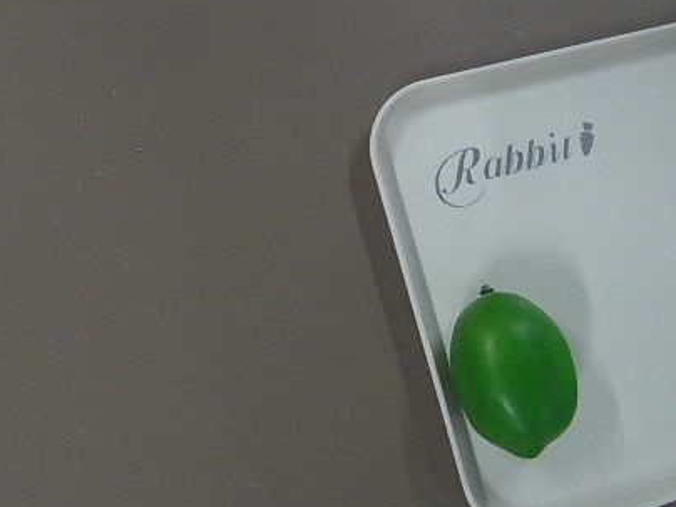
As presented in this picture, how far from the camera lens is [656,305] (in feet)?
1.243

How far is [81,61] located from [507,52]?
208 millimetres

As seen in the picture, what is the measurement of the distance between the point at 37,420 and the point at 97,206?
0.318 feet

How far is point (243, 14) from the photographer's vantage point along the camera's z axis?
37.5cm

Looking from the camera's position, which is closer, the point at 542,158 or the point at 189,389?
the point at 189,389

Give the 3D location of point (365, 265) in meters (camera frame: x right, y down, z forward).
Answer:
(0.013, 0.005, 0.369)

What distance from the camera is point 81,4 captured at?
368mm

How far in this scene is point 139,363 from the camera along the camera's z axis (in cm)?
35.5

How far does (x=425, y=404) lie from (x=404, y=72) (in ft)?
0.526

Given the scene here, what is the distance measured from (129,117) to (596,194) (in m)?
0.229

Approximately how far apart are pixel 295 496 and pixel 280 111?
178 mm

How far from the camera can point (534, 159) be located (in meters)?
0.380

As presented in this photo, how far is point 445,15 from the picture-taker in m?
0.386

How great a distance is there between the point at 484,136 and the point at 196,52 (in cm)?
14.5

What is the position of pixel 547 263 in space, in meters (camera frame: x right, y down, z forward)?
(0.102, 0.005, 0.376)

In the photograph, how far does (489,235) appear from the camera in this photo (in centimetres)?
37.4

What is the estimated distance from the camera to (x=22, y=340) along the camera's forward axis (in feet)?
1.150

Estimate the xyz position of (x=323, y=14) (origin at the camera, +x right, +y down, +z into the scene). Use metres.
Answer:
(-0.007, -0.118, 0.379)

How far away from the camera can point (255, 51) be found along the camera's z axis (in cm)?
37.4

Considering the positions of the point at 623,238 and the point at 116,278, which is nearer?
the point at 116,278

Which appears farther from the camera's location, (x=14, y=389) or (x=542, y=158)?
(x=542, y=158)
